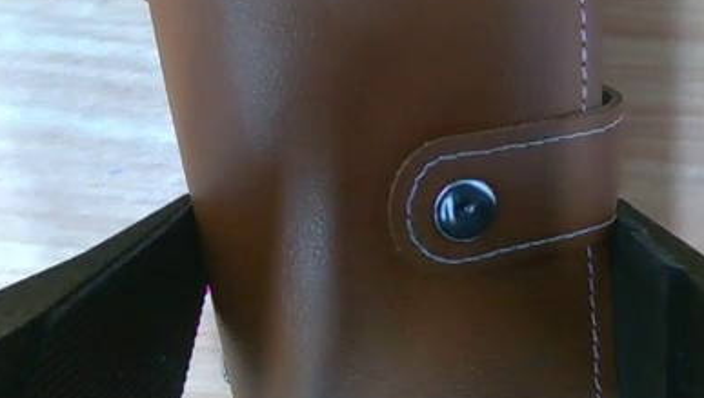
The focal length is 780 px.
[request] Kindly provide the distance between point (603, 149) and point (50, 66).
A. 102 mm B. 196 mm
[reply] A. 102 mm
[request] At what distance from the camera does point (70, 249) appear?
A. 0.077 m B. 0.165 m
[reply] B. 0.165 m
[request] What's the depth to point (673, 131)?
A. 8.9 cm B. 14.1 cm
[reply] B. 14.1 cm
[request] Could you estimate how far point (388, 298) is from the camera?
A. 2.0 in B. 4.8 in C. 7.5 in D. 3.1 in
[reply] B. 4.8 in
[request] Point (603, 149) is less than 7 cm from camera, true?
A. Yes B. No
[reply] B. No
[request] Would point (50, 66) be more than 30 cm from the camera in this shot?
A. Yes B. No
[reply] B. No
